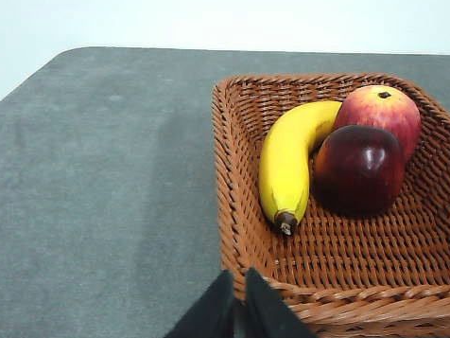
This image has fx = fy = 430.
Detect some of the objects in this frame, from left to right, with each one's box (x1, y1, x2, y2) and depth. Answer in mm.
- yellow banana: [259, 100, 341, 236]; 322 mm
- dark red apple: [313, 125, 405, 216]; 290 mm
- dark red apple: [334, 85, 421, 162]; 331 mm

